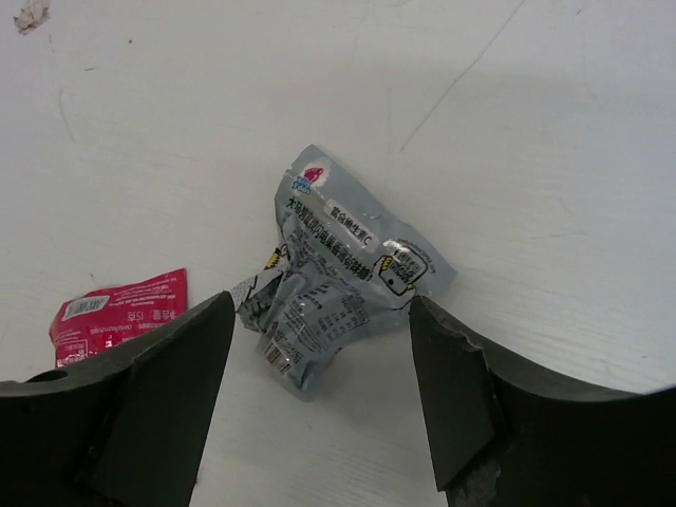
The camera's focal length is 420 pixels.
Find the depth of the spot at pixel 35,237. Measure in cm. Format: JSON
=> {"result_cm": 24.0}
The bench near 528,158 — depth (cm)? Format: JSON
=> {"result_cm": 18.2}
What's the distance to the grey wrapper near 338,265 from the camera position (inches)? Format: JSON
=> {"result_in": 7.2}
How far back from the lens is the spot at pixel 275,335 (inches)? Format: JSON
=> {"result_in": 6.8}
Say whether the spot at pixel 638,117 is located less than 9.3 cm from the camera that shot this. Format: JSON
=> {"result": false}
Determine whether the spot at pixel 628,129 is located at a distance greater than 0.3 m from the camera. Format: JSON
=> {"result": false}
